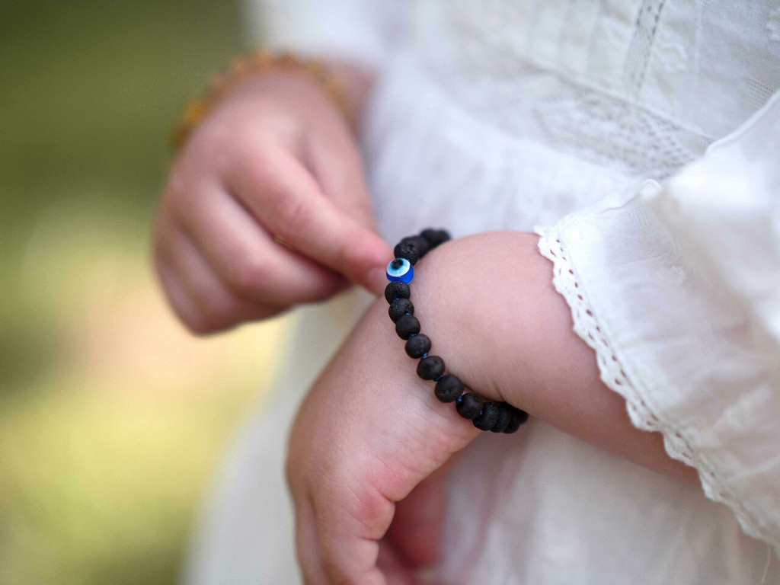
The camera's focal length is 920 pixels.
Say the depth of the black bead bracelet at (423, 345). 0.21 m
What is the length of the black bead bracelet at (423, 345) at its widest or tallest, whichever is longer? 0.05 m
